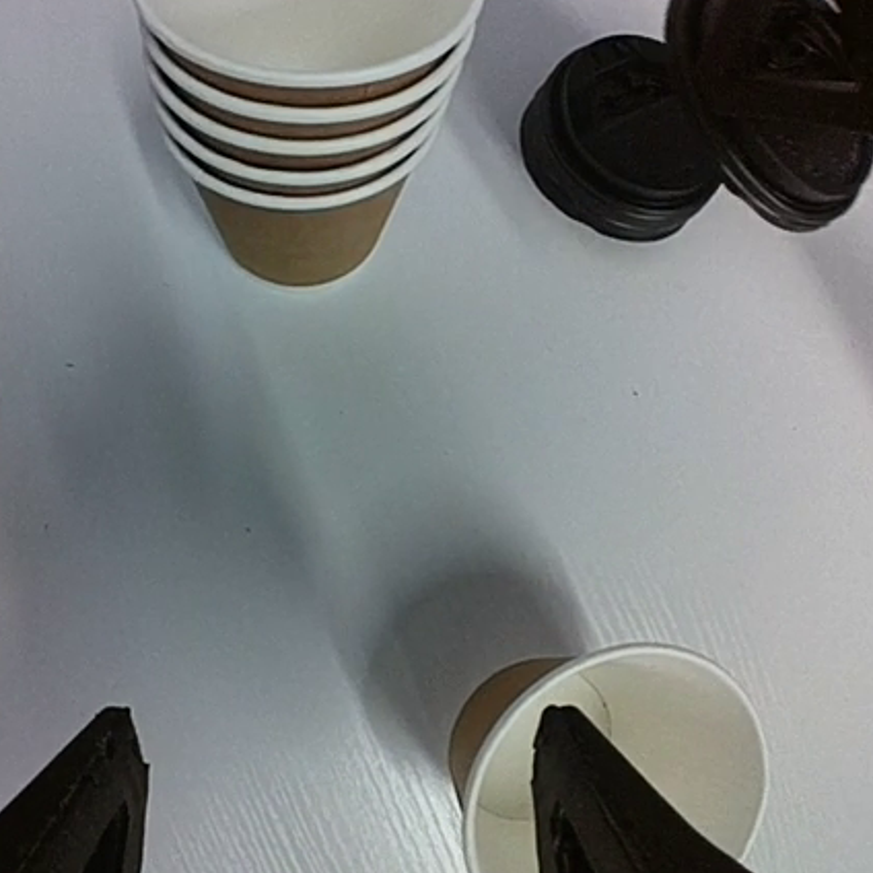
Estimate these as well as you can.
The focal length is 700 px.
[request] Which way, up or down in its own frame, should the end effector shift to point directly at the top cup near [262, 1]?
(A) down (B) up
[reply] (B)
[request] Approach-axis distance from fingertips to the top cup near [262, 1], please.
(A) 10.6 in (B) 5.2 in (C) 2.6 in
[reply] (B)
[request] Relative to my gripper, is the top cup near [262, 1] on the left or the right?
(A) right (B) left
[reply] (B)
